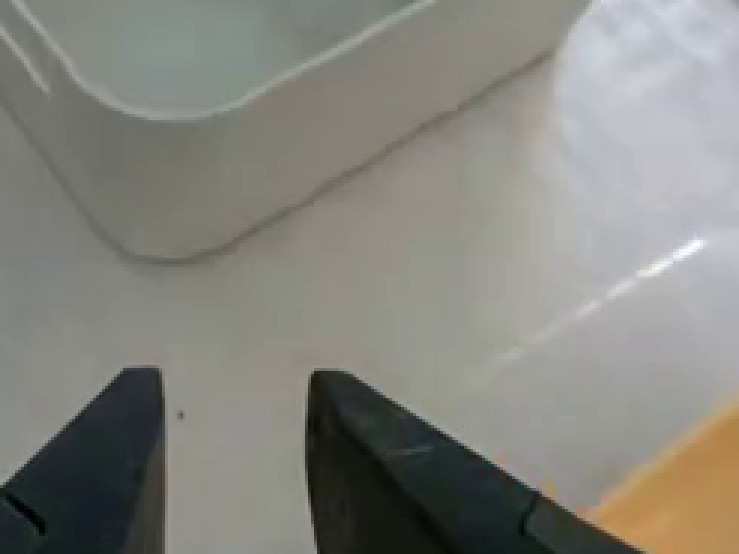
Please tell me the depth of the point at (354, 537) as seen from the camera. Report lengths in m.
0.091 meters

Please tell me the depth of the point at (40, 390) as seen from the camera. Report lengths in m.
0.240 meters

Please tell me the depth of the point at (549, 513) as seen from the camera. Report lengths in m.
0.078 meters

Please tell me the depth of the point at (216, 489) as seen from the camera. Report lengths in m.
0.239 meters

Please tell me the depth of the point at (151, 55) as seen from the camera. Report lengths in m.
0.290 meters

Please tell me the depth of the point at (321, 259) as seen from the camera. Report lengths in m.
0.274 meters

